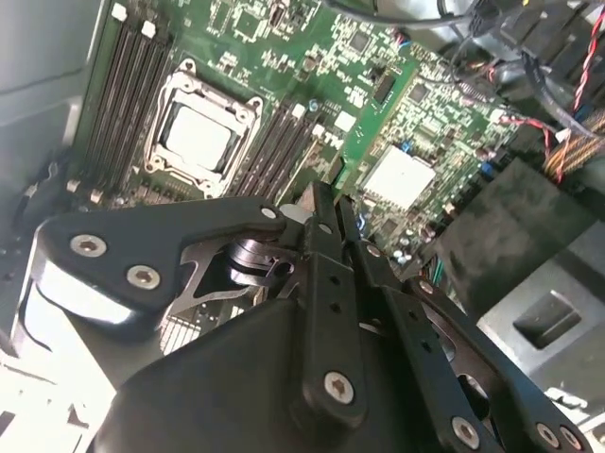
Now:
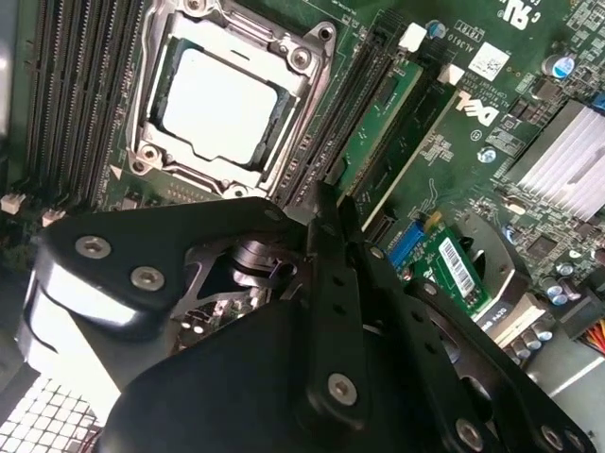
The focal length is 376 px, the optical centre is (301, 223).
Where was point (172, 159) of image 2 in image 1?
[170, 164]
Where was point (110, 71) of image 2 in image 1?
[138, 115]
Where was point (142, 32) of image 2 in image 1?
[158, 96]
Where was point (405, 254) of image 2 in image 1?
hidden
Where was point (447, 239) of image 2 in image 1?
hidden
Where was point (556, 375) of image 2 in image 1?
hidden
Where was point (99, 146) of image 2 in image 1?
[127, 155]
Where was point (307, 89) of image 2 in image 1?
[247, 131]
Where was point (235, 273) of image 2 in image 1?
moved
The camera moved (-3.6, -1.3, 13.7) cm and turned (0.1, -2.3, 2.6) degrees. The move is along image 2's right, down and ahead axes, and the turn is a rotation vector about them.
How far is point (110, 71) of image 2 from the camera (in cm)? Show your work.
Same point in image 1: (138, 115)
Lens distortion: small
With the camera's turn undone = (138, 115) rotated by (-0.1, 2.3, -2.6) degrees = (151, 125)
Disparity in y = 125 − 71 = 54 px
Pixels from centre = 125 − 223 = -98 px
Depth = (focal length × move down − pixels from centre × move ahead) / disparity = (376 × (-1.3) − (-98) × 13.7) / 54 = (-488.8 − (-1342.6)) / 54 = 853.8 / 54 = 15.8 cm
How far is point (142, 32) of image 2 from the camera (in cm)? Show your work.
Same point in image 1: (158, 96)
Lens distortion: small
With the camera's turn undone = (158, 96) rotated by (-0.1, 2.3, -2.6) degrees = (170, 105)
Disparity in y = 105 − 32 = 73 px
Pixels from centre = 105 − 223 = -118 px
Depth = (focal length × move down − pixels from centre × move ahead) / disparity = (376 × (-1.3) − (-118) × 13.7) / 73 = (-488.8 − (-1616.6)) / 73 = 1127.8 / 73 = 15.4 cm
